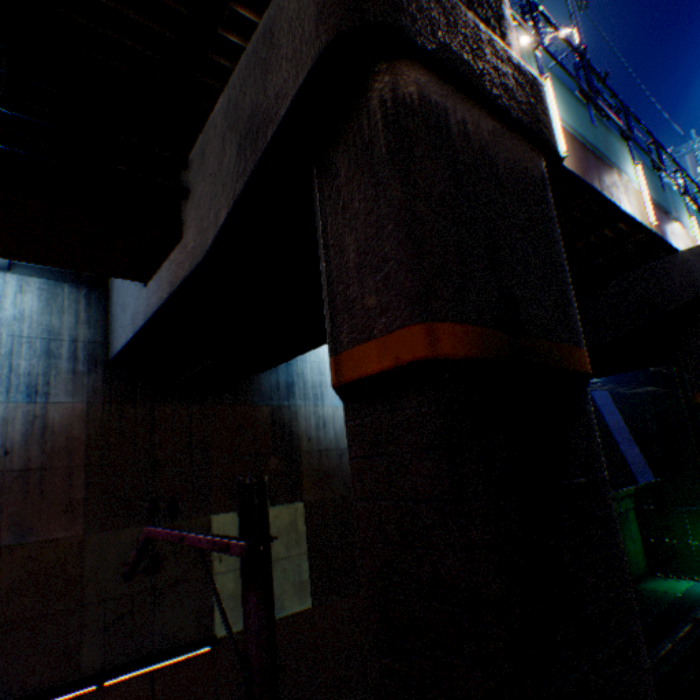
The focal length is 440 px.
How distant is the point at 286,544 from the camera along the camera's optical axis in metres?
12.5

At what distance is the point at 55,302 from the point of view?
407 inches

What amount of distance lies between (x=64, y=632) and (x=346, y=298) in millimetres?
9816

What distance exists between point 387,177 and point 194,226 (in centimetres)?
363

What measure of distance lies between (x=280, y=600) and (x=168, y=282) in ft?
31.2

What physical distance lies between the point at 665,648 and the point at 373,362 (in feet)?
87.8

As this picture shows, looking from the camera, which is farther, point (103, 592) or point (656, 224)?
point (656, 224)

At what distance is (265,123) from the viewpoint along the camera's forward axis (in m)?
5.10

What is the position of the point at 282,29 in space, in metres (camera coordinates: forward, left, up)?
(4.97, 0.77, 3.52)

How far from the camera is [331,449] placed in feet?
47.6

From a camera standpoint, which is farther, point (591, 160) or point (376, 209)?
point (591, 160)

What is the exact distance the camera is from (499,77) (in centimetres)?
579

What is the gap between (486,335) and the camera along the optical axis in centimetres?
419

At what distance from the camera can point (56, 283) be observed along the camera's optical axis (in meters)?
10.5

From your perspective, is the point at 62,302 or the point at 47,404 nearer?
the point at 47,404

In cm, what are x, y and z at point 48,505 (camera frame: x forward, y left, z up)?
(914, 665, -343)

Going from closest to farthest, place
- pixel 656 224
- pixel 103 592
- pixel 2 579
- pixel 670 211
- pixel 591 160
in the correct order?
pixel 2 579
pixel 103 592
pixel 591 160
pixel 656 224
pixel 670 211

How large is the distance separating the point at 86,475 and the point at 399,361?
926cm

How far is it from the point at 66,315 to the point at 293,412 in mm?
6809

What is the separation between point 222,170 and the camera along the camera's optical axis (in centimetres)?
599

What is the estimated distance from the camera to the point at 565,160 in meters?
9.26

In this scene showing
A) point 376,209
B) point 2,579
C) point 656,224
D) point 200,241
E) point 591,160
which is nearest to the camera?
point 376,209

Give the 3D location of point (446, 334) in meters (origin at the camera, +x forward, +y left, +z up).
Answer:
(3.87, -0.83, 0.12)
